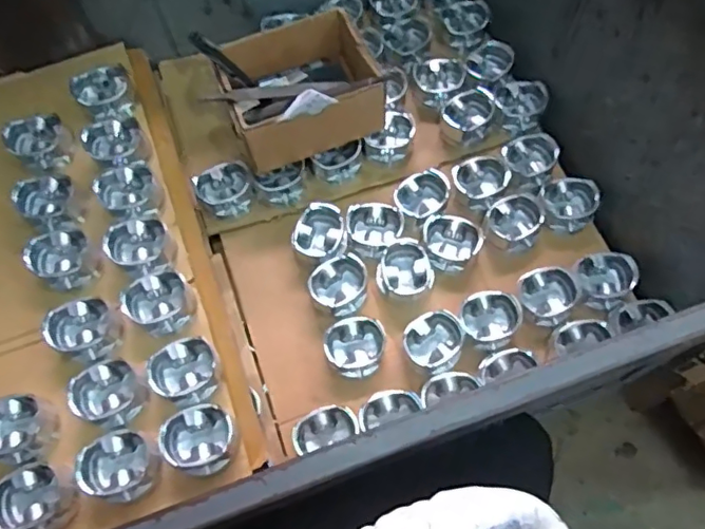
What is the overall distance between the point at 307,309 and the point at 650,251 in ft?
1.43

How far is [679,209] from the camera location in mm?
665

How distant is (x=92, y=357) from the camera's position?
700 millimetres

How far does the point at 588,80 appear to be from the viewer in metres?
0.78

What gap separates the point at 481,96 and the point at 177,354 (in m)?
0.55

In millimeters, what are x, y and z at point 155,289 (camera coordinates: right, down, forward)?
(-236, 31, 727)

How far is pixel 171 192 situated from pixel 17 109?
0.924 ft

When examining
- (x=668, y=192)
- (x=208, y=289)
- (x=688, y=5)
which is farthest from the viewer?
(x=208, y=289)

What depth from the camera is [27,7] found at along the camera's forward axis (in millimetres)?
841

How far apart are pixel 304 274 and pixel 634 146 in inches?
17.48

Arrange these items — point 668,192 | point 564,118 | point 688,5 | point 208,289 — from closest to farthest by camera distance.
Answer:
point 688,5 → point 668,192 → point 208,289 → point 564,118

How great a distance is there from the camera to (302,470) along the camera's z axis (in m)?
0.38

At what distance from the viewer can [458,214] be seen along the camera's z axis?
83.7 centimetres

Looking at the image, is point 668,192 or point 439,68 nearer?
point 668,192

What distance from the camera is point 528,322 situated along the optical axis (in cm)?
75.7

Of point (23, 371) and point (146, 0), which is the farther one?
point (146, 0)

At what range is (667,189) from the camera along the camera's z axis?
67.8 centimetres

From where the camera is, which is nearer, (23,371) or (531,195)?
(23,371)

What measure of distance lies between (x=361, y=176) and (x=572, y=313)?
34.6 centimetres

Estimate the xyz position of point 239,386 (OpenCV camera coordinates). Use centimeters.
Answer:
(-13.7, 14.8, 72.5)

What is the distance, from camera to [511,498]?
0.26 m

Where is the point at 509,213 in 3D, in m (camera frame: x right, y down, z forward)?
(0.213, -0.068, 0.814)

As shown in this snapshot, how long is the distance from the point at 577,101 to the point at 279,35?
0.42 m
